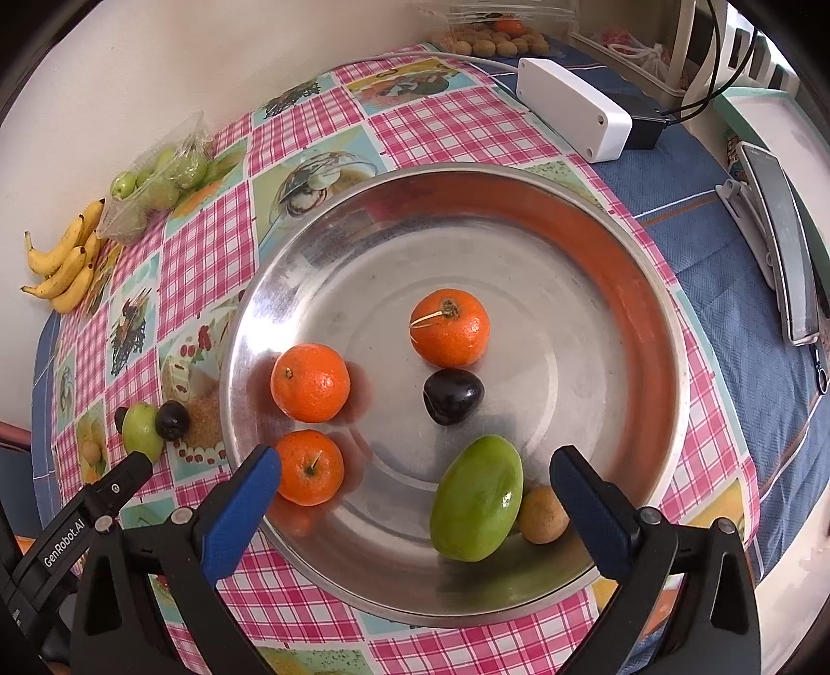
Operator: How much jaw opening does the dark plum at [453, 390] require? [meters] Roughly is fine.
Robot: 0.03
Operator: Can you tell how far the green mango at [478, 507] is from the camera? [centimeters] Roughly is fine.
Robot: 11
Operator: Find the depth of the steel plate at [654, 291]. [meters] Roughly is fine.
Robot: 0.12
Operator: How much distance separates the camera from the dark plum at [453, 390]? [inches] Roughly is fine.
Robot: 5
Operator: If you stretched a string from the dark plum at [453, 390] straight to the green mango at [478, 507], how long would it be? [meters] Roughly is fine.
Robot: 0.05
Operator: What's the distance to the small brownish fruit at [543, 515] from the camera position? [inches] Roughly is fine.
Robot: 4
